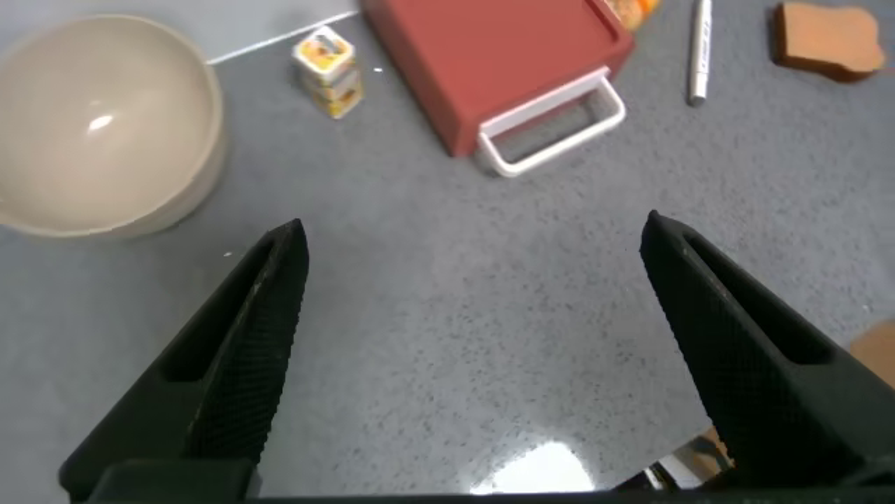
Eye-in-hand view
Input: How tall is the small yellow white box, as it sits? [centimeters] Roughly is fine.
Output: 8 cm
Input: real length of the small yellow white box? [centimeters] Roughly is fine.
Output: 8 cm
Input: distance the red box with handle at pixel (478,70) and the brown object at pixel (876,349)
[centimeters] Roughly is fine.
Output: 51 cm
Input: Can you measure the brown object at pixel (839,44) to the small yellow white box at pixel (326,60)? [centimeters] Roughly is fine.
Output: 58 cm
